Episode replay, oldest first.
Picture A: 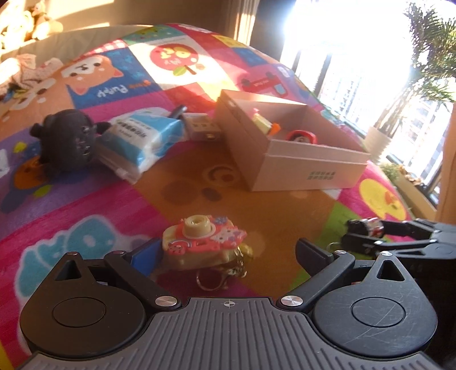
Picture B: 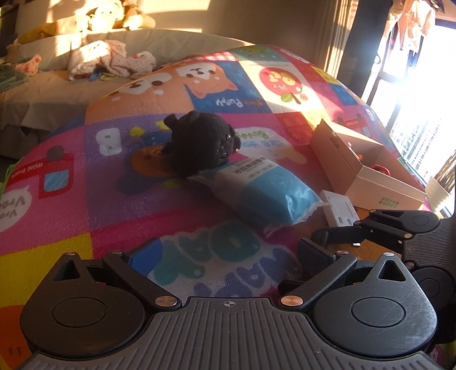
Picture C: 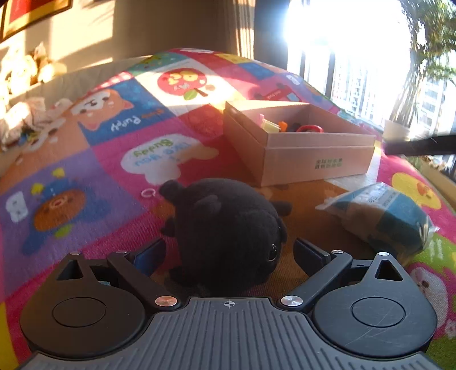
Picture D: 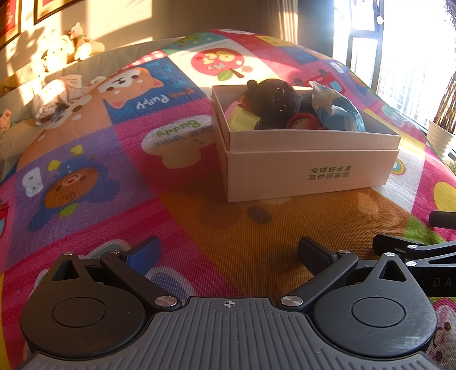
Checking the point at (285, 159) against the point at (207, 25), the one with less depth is the point at (285, 159).
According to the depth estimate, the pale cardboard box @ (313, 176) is 18 cm from the camera.
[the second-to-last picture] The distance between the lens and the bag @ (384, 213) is 15 cm.
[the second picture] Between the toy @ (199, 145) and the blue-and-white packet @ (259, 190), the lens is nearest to the blue-and-white packet.
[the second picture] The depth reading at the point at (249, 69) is 51 cm.
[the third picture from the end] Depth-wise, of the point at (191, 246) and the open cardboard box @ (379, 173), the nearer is the point at (191, 246).
